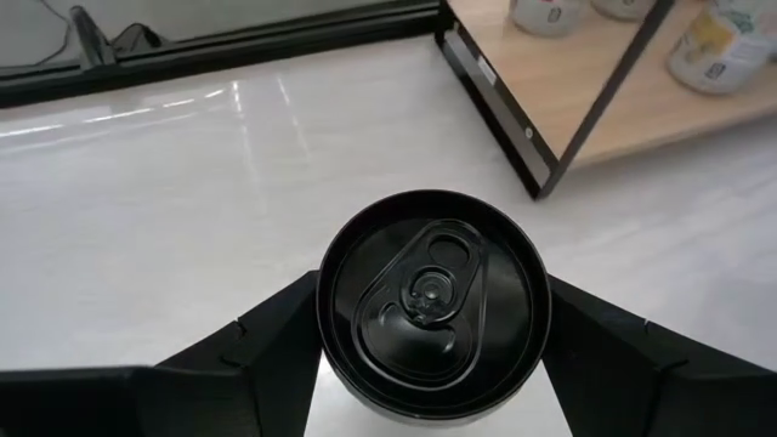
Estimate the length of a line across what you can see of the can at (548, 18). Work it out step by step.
Physical size ~ 5.5 cm
Edges: (511, 18), (579, 18)
Size in the image = 579 - 511 = 68 px
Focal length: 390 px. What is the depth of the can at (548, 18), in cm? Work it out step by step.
Depth = focal length * physical size / size in the image = 390 * 5.5 / 68 = 31.5 cm
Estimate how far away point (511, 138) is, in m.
0.294
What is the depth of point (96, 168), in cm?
27.1
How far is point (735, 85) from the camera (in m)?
0.281
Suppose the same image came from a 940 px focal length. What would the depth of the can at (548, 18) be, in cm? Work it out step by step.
Depth = focal length * physical size / size in the image = 940 * 5.5 / 68 = 76.0 cm
